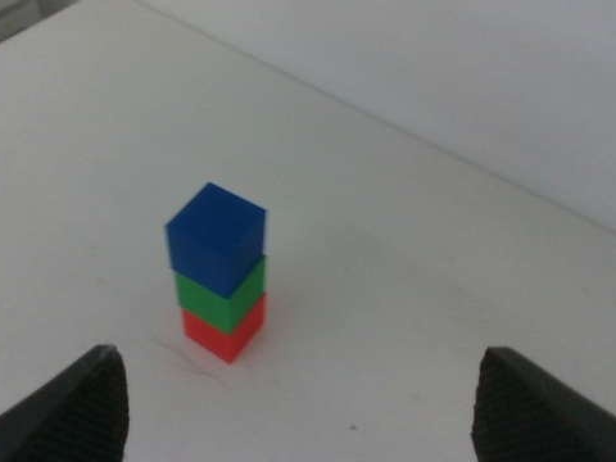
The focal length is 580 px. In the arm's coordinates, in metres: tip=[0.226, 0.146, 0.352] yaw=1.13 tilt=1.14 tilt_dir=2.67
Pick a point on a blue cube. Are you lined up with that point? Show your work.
Blue cube: at (214, 230)
Going straight down, the gripper lands: below the image
Offset right in the image ~ -0.036 m
Offset up in the image ~ 0.215 m
Image right, in the arm's axes = (cos(yaw), sin(yaw)) = (cos(1.13), sin(1.13)) = (0.427, 0.904)
Image up, in the arm's axes = (-sin(yaw), cos(yaw)) = (-0.904, 0.427)
Move = offset right * image right + offset up * image up = -0.036 * (0.427, 0.904) + 0.215 * (-0.904, 0.427) = (-0.210, 0.059) m
Target = tip + move = (0.226, 0.146) + (-0.210, 0.059) = (0.016, 0.205) m
Distance to move = sqrt((-0.210)**2 + 0.059**2) = 0.218 m
Lined up (within 0.02 m)? 0.218 >= 0.02, so no
